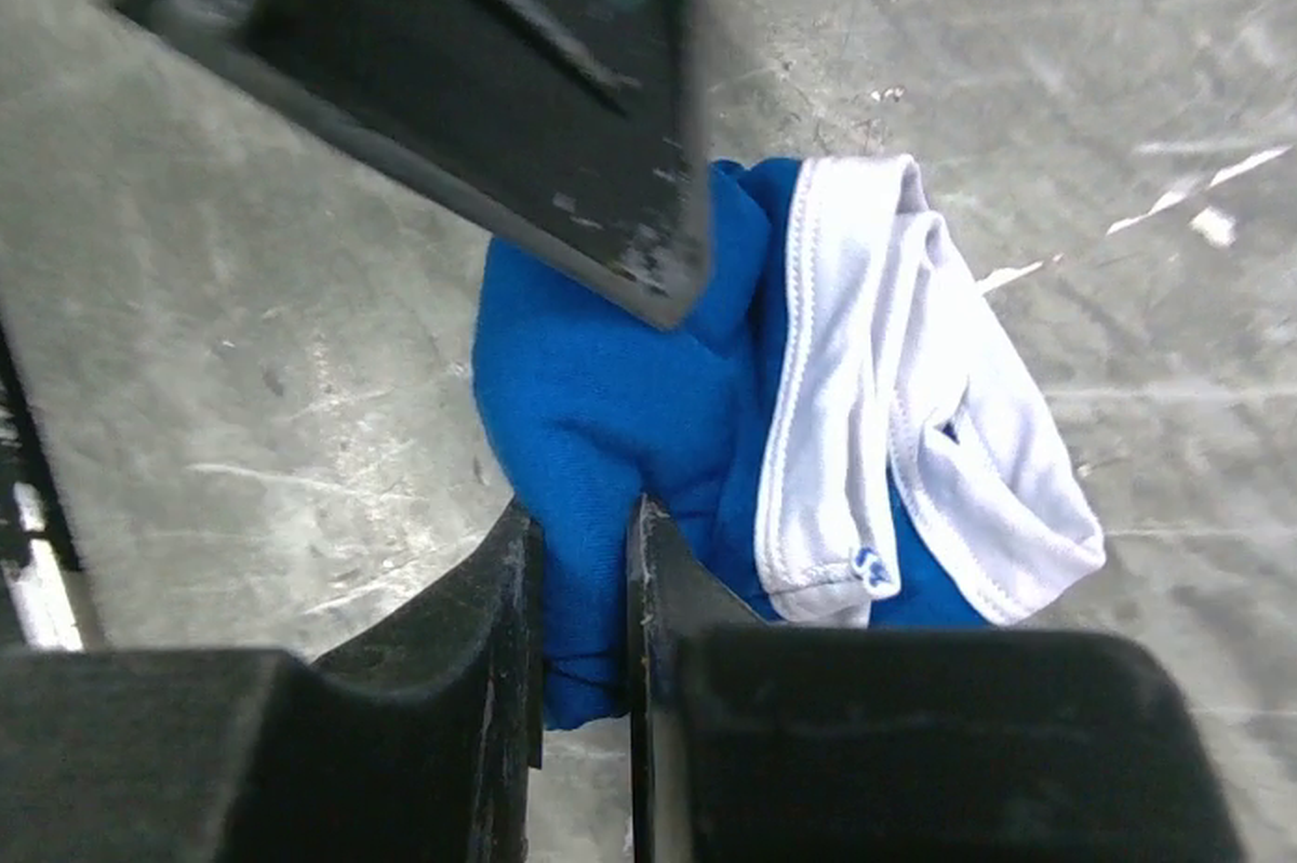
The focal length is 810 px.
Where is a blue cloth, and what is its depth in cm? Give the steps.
Position in the image: (626, 408)
Edge pixels: (488, 435), (761, 448)
Size in the image = sqrt((761 - 488)^2 + (448 - 435)^2) = 273 px
Physical size ≈ 4.7 cm
Depth = focal length * physical size / size in the image = 810 * 4.7 / 273 = 13.9 cm
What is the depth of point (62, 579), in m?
0.179
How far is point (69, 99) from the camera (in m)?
0.196
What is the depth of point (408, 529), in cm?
17.4
